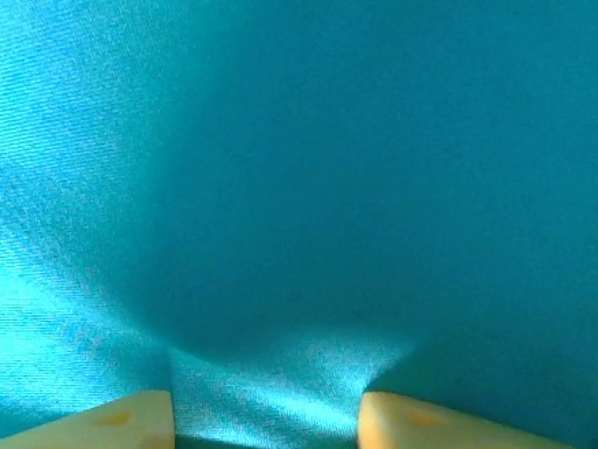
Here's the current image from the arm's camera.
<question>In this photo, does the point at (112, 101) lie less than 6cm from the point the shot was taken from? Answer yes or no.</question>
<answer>no</answer>
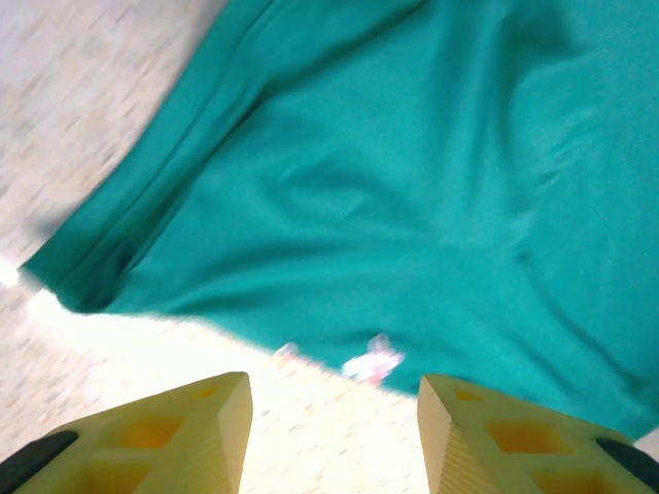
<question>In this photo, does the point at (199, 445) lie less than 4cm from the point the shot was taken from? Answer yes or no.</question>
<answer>no</answer>
